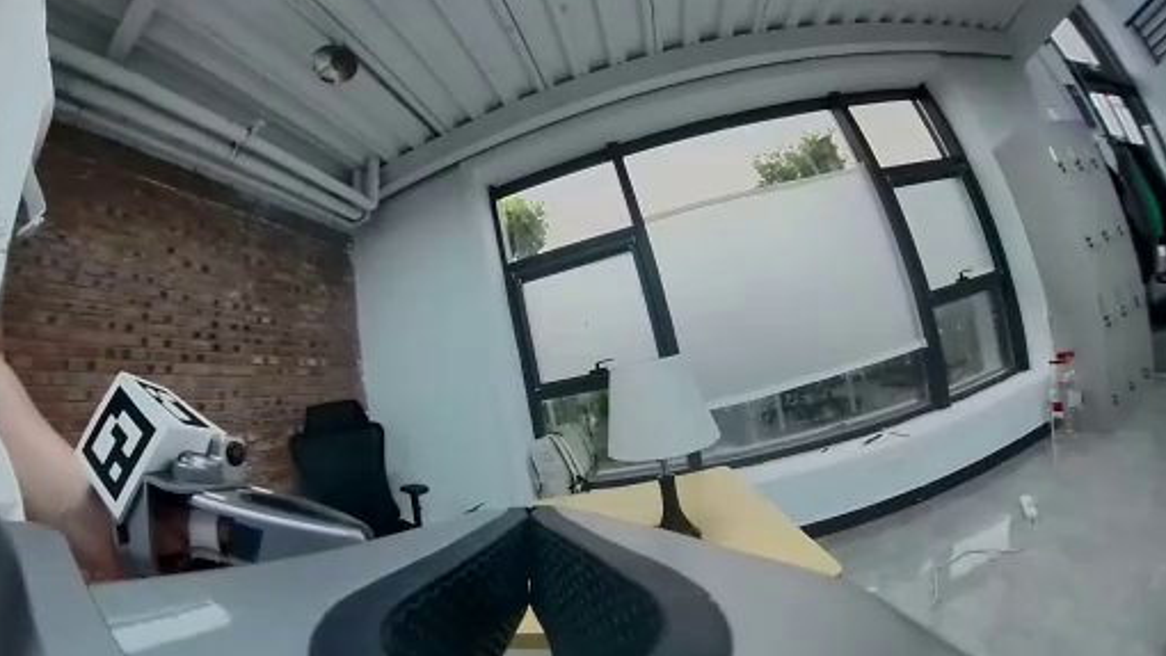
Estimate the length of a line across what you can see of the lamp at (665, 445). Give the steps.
True size ≈ 18.0 cm
Opposite edges: (609, 445), (712, 445)
Size in pixels = 712 − 609 = 103 px
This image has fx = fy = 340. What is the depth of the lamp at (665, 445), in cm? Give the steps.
Distance = focal length × true size / size in pixels = 340 × 18.0 / 103 = 59.4 cm
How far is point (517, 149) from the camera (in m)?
2.065
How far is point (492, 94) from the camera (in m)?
1.911
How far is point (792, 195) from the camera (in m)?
1.801
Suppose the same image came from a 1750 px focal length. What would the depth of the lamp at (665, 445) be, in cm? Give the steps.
Distance = focal length × true size / size in pixels = 1750 × 18.0 / 103 = 305.8 cm
